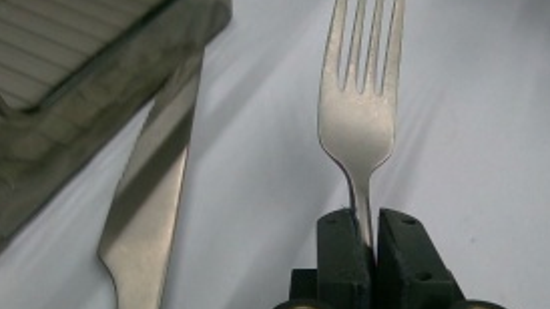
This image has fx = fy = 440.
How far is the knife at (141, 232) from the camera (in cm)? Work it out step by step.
Actual span ≈ 2.1 cm
Edge pixels: (104, 225), (173, 238)
Span in pixels = √((173 - 104)² + (238 - 225)²) = 70 px
Depth = focal length · actual span / span in pixels = 440 · 2.1 / 70 = 13.2 cm
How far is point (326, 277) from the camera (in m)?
0.079
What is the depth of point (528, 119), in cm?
19.5
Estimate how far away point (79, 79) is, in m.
0.127
